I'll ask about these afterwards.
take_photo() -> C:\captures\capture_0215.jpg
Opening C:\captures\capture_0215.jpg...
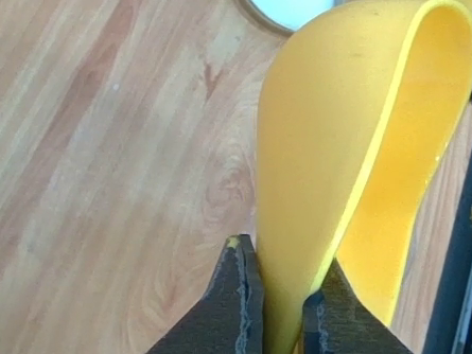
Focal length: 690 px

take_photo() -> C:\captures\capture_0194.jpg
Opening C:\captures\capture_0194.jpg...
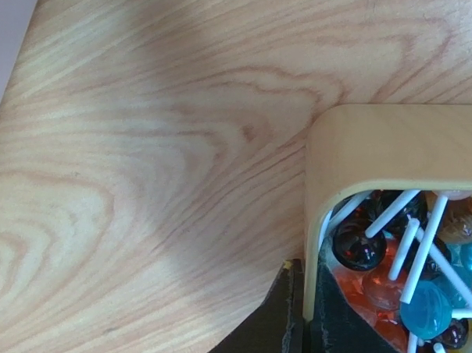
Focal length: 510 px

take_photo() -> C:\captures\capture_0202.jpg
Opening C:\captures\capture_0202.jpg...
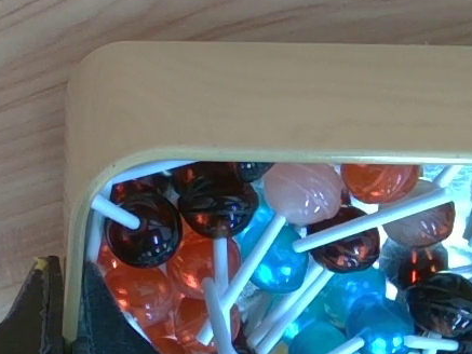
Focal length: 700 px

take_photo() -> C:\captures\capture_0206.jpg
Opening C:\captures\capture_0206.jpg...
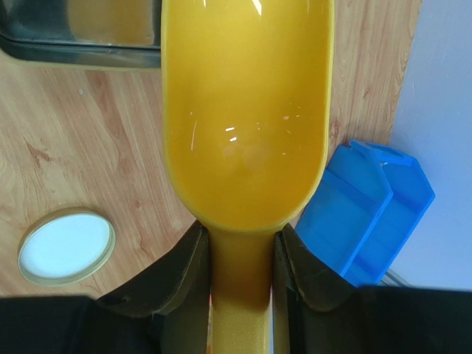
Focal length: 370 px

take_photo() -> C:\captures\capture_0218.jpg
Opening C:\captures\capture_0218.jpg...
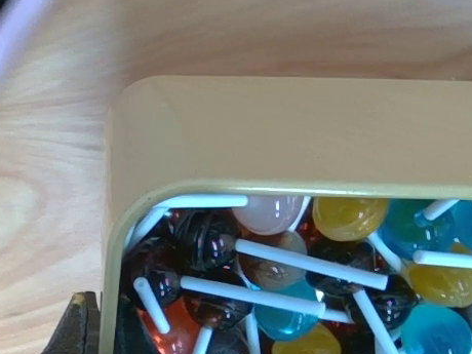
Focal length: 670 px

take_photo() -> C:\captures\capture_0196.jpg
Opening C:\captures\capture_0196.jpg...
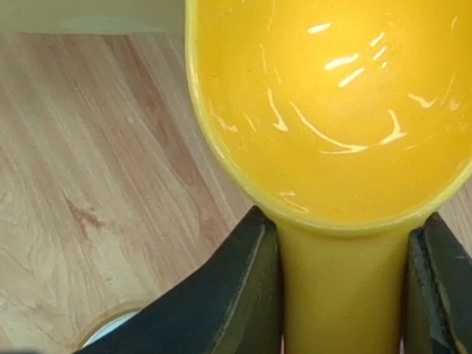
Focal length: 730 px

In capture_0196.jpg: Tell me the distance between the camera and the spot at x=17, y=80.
404 mm
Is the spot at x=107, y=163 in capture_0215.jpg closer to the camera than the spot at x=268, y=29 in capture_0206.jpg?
no
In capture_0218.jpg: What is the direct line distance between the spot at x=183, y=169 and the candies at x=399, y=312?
87 mm
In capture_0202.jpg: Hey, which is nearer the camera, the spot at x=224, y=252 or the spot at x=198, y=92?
the spot at x=198, y=92
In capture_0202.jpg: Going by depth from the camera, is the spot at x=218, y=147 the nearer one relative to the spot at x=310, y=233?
yes
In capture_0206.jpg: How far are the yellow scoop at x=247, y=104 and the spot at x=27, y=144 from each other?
223 mm
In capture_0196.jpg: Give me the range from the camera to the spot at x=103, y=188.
423 mm
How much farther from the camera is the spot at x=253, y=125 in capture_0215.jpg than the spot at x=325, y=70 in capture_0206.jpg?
317 mm
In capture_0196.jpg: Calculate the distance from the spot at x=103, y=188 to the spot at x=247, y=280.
329 mm
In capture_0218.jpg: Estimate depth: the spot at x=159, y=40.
205 mm
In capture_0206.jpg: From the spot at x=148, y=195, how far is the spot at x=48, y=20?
187 mm
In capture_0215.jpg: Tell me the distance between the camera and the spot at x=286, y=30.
456 mm
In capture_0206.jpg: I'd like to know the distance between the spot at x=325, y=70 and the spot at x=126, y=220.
306 mm
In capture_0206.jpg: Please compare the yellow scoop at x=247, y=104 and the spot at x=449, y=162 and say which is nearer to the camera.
the yellow scoop at x=247, y=104
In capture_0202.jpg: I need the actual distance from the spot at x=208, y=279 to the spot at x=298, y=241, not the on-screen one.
21 mm
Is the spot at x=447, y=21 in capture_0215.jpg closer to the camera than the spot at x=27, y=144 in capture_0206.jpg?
yes
